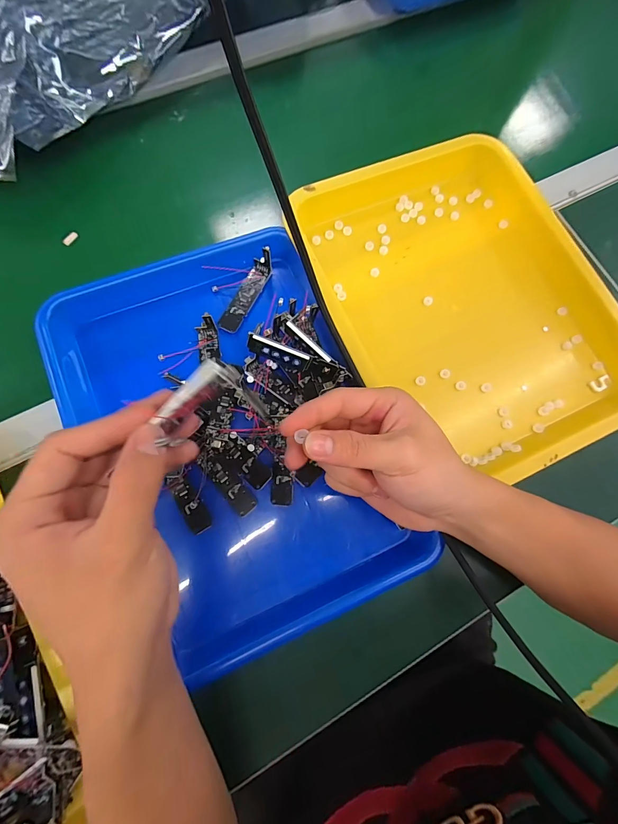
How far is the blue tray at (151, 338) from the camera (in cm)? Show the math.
Opposite edges: (138, 270), (318, 627)
True size ≈ 34.0 cm
Apparent size = √((318 - 138)² + (627 - 270)²) = 400 px
Focal length ≈ 350 px
Distance = focal length · true size / apparent size = 350 · 34.0 / 400 = 29.8 cm
